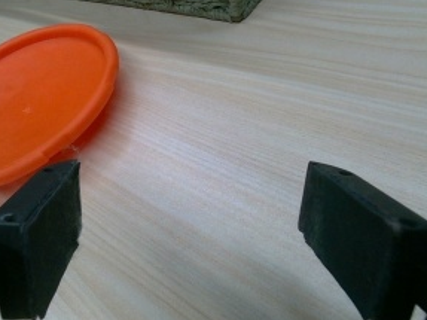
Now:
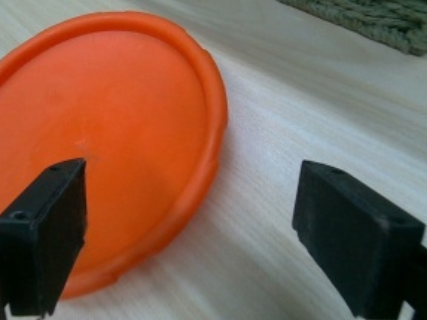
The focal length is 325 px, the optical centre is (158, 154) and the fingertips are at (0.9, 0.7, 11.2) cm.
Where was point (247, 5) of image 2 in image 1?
[139, 17]
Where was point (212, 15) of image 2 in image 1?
[116, 26]
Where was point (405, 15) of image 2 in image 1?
out of view
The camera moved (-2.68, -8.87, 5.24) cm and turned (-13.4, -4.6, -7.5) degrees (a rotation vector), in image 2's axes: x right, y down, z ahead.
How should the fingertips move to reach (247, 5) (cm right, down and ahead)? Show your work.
Match in image 1: (139, 17)
Lens distortion: small
Without the rotation = (139, 17) rotated by (13.4, 4.6, 7.5) degrees = (190, -84)
Parallax in y = -84 − 5 = -89 px
Pixels from centre = -84 − 154 = -238 px
Depth = (focal length × move down − pixels from centre × move ahead) / parallax = (325 × (-8.87) − (-238) × 5.24) / (-89) = (-2882.75 − (-1247.12)) / (-89) = -1635.63 / (-89) = 18.4 cm
Right of the camera = (x − centre x) × depth / focal length = (247 − 158) × 18.4 / 325 = 5.0 cm
Down from the camera = (y − centre y) × depth / focal length = (5 − 154) × 18.4 / 325 = -8.4 cm
From the fingertips = (right, down, depth) − fingertips = (5.0, -8.4, 18.4) − (0.9, 0.7, 11.2) = (4.1, -9.1, 7.2) cm
Between the fingers? no
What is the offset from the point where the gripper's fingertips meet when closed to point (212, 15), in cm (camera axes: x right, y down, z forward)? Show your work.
Match in image 1: (116, 26)
Lens distortion: small
Without the rotation = (116, 26) rotated by (13.4, 4.6, 7.5) degrees = (163, -75)
Parallax in y = -75 − 15 = -90 px
Pixels from centre = -75 − 154 = -229 px
Depth = (focal length × move down − pixels from centre × move ahead) / parallax = (325 × (-8.87) − (-229) × 5.24) / (-90) = (-2882.75 − (-1199.96)) / (-90) = -1682.79 / (-90) = 18.7 cm
Right of the camera = (x − centre x) × depth / focal length = (212 − 158) × 18.7 / 325 = 3.1 cm
Down from the camera = (y − centre y) × depth / focal length = (15 − 154) × 18.7 / 325 = -8.0 cm
From the fingertips = (right, down, depth) − fingertips = (3.1, -8.0, 18.7) − (0.9, 0.7, 11.2) = (2.2, -8.7, 7.5) cm
Between the fingers? no
